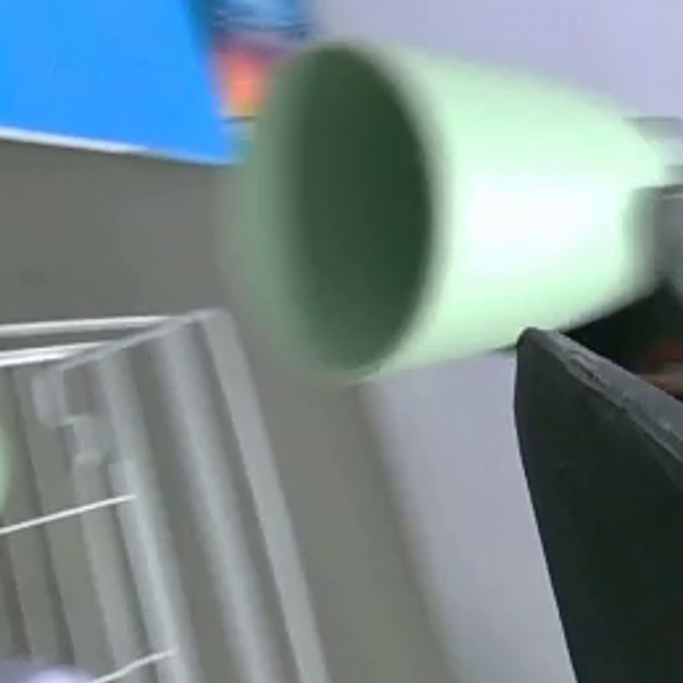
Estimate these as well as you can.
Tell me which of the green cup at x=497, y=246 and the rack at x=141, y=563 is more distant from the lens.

The rack

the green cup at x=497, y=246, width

6.7 cm

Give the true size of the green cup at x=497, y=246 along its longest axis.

10.6 cm

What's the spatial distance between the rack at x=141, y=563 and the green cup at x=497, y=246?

44.5 cm

